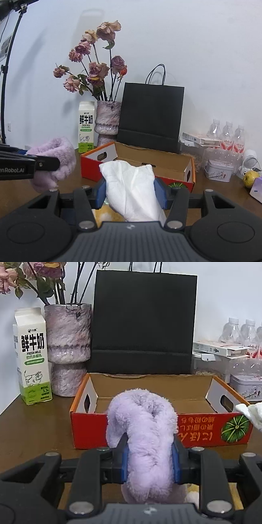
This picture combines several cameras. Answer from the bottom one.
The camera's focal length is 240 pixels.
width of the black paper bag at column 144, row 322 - 25 centimeters
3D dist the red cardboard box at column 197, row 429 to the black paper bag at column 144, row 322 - 30 centimeters
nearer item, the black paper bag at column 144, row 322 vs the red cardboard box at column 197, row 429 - The red cardboard box
